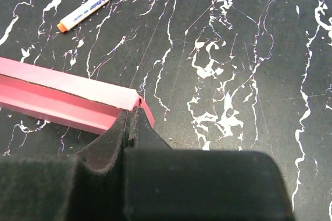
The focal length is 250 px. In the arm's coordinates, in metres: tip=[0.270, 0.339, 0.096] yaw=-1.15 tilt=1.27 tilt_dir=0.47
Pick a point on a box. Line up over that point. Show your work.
Box: at (46, 93)
Where the gripper would land: (148, 138)
Offset right in the picture ≈ -0.055 m
Offset up in the picture ≈ 0.016 m
Picture right, in the arm's axes = (cos(yaw), sin(yaw)) = (cos(-1.15), sin(-1.15)) = (0.408, -0.913)
Picture up, in the arm's axes = (-sin(yaw), cos(yaw)) = (0.913, 0.408)
Move = offset right × picture right + offset up × picture up = -0.055 × (0.408, -0.913) + 0.016 × (0.913, 0.408) = (-0.008, 0.057) m
Goal = tip + move = (0.270, 0.339) + (-0.008, 0.057) = (0.262, 0.396) m
Distance to move = √((-0.008)² + 0.057²) = 0.058 m
Lined up already (within 0.02 m)? 0.058 ≥ 0.02, so no
